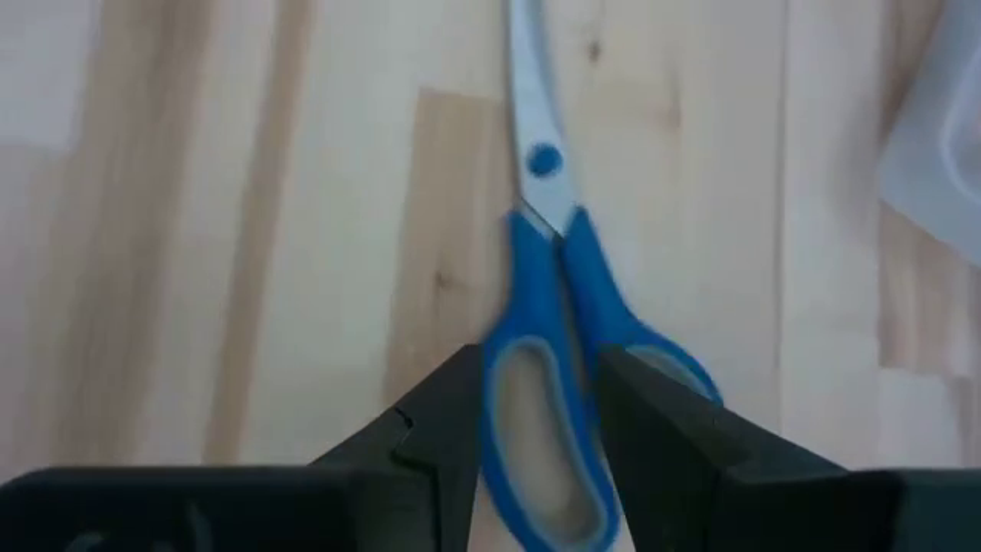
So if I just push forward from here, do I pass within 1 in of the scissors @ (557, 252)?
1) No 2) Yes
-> 2)
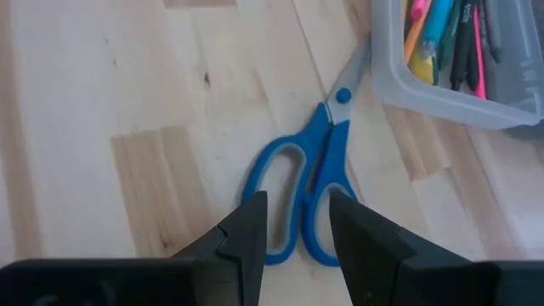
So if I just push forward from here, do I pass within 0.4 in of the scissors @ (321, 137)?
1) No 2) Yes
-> 1)
